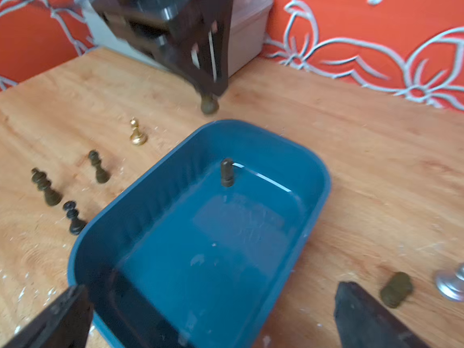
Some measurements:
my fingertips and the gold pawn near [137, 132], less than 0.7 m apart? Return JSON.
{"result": true}
